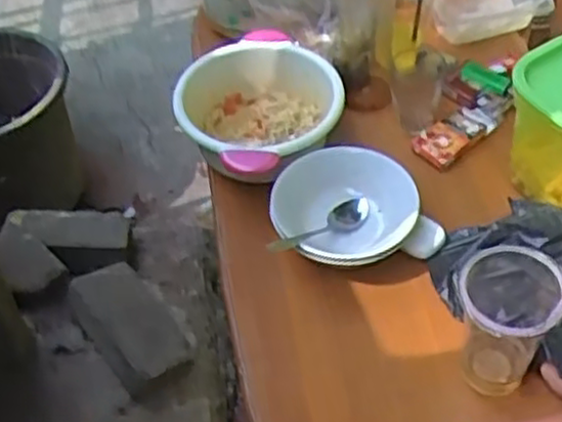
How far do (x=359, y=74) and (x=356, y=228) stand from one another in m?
0.293

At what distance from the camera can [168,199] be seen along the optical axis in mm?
1541

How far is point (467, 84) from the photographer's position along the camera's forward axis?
100.5 cm

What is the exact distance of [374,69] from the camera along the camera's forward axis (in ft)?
3.493

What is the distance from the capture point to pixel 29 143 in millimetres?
1346

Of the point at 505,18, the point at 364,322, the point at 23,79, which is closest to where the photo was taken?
the point at 364,322

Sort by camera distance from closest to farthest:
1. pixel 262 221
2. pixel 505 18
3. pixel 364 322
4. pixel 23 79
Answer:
pixel 364 322 → pixel 262 221 → pixel 505 18 → pixel 23 79

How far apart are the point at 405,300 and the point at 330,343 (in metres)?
0.101

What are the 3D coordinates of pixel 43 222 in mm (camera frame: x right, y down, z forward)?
(-387, 19, 1267)

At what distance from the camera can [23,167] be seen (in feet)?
4.501

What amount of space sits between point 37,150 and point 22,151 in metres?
0.029

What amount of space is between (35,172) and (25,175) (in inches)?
0.75

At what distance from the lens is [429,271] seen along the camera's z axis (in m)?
0.821

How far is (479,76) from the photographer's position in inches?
39.01

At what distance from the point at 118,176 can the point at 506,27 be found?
804mm

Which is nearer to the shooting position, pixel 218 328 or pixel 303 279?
pixel 303 279

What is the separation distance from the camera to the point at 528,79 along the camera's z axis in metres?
0.787

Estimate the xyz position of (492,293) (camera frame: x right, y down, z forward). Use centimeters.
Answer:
(21.7, 8.4, 78.0)

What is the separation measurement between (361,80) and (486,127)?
19.7 cm

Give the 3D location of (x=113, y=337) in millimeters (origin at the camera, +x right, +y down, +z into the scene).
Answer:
(-236, 178, 1092)

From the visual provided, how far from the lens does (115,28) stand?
1.834 m

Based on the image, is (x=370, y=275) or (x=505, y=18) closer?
(x=370, y=275)

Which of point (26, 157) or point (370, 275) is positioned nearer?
point (370, 275)
